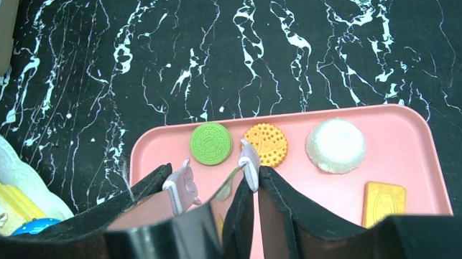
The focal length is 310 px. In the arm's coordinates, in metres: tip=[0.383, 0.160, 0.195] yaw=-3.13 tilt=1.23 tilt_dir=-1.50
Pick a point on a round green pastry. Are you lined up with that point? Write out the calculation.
Round green pastry: pixel (210, 145)
Spot straight below the gripper: (250, 213)
Gap right in the picture: about -0.037 m
Gap up in the picture: about 0.068 m
Picture right, in the arm's axes = (cos(yaw), sin(yaw)) = (cos(-3.13), sin(-3.13)) = (-1.000, -0.012)
Picture up, in the arm's axes = (-sin(yaw), cos(yaw)) = (0.012, -1.000)
Move = gap right * picture right + gap up * picture up = -0.037 * (-1.000, -0.012) + 0.068 * (0.012, -1.000) = (0.038, -0.068) m
New position = tip + move = (0.383, 0.160) + (0.038, -0.068) = (0.421, 0.092) m
Distance to move = sqrt(0.038^2 + (-0.068)^2) = 0.078 m
Lined up (within 0.02 m)? 0.078 >= 0.02, so no
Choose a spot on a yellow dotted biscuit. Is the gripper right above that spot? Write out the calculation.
Yellow dotted biscuit: pixel (264, 135)
Spot straight below the gripper: (250, 213)
Gap right in the picture: about 0.019 m
Gap up in the picture: about 0.076 m
Picture right, in the arm's axes = (cos(yaw), sin(yaw)) = (cos(-3.13), sin(-3.13)) = (-1.000, -0.012)
Picture up, in the arm's axes = (-sin(yaw), cos(yaw)) = (0.012, -1.000)
Move = gap right * picture right + gap up * picture up = 0.019 * (-1.000, -0.012) + 0.076 * (0.012, -1.000) = (-0.018, -0.076) m
New position = tip + move = (0.383, 0.160) + (-0.018, -0.076) = (0.365, 0.084) m
Distance to move = sqrt((-0.018)^2 + (-0.076)^2) = 0.078 m
Lined up (within 0.02 m)? 0.078 >= 0.02, so no
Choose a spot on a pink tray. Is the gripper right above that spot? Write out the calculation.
Pink tray: pixel (401, 161)
Spot straight below the gripper: (250, 213)
Gap right in the picture: about 0.152 m
Gap up in the picture: about 0.045 m
Picture right, in the arm's axes = (cos(yaw), sin(yaw)) = (cos(-3.13), sin(-3.13)) = (-1.000, -0.012)
Picture up, in the arm's axes = (-sin(yaw), cos(yaw)) = (0.012, -1.000)
Move = gap right * picture right + gap up * picture up = 0.152 * (-1.000, -0.012) + 0.045 * (0.012, -1.000) = (-0.151, -0.047) m
New position = tip + move = (0.383, 0.160) + (-0.151, -0.047) = (0.232, 0.113) m
Distance to move = sqrt((-0.151)^2 + (-0.047)^2) = 0.158 m
Lined up (within 0.02 m)? 0.158 >= 0.02, so no
